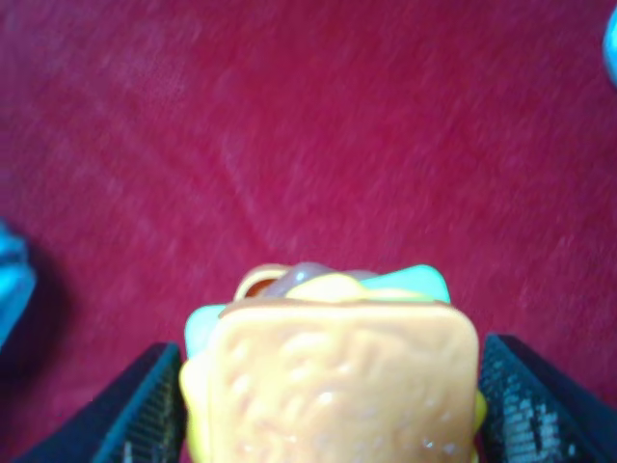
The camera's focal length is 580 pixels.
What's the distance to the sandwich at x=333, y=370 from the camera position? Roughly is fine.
~4 in

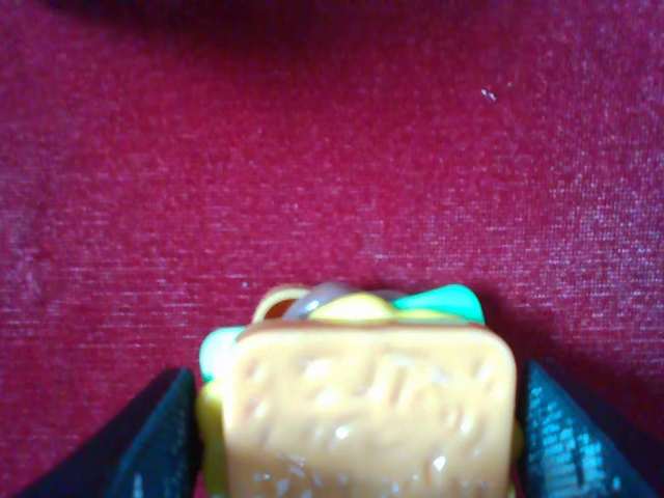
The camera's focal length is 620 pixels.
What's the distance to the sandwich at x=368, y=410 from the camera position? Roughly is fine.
~4 in

